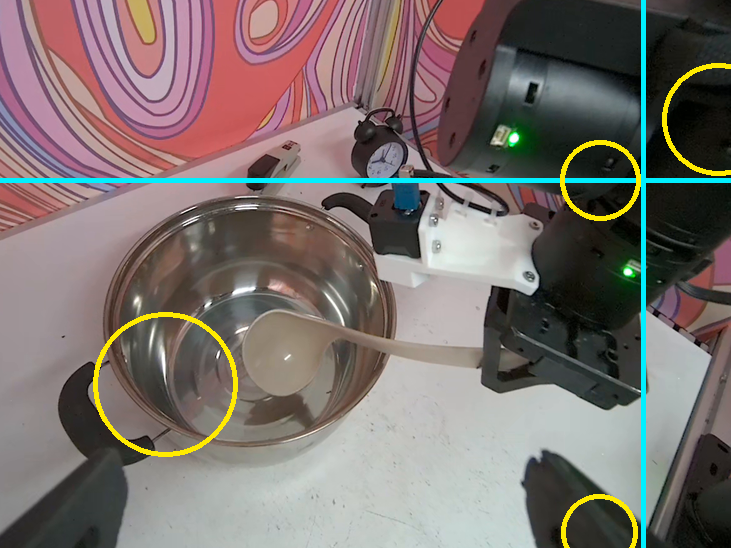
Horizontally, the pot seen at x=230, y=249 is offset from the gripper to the left.
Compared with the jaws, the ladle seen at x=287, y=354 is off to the left.
